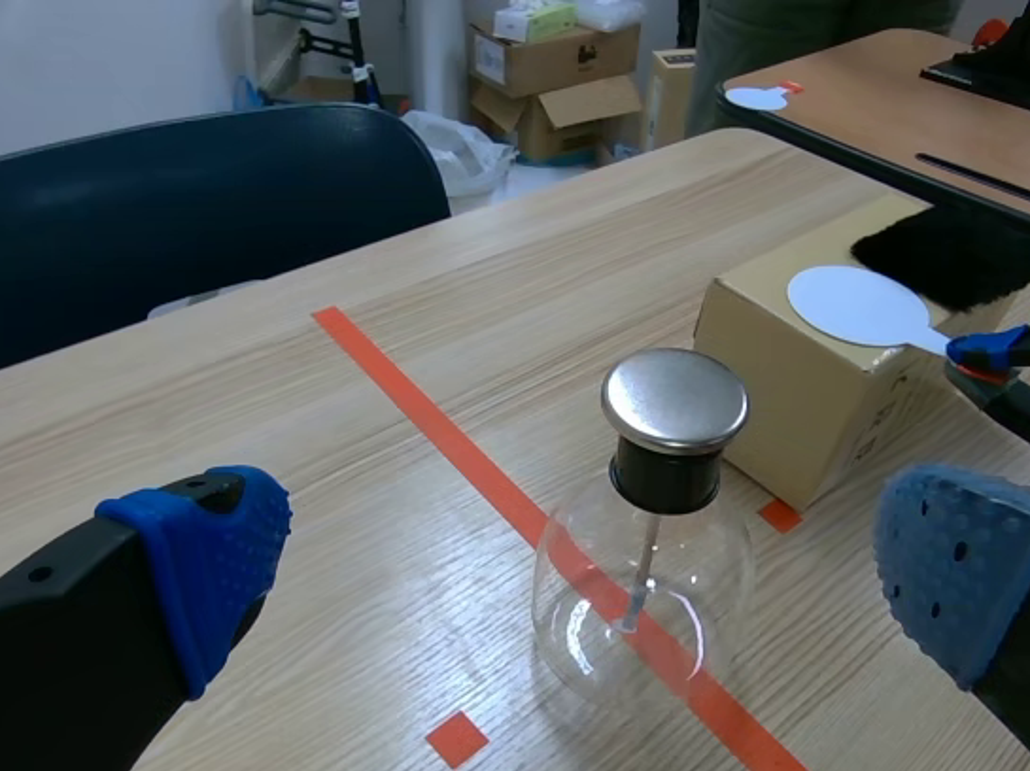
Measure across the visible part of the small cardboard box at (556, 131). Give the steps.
True size ≈ 17.5 cm
Opposite edges: (555, 91), (558, 155)
Size in pixels = √((558 − 555)² + (155 − 91)²) = 64 px
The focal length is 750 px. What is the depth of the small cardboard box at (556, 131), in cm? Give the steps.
Distance = focal length × true size ÷ size in pixels = 750 × 17.5 ÷ 64 = 205.1 cm
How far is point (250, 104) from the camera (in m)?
1.85
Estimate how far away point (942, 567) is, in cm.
9.3
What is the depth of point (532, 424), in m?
0.45
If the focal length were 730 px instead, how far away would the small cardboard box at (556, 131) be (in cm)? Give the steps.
Distance = focal length × true size ÷ size in pixels = 730 × 17.5 ÷ 64 = 199.6 cm
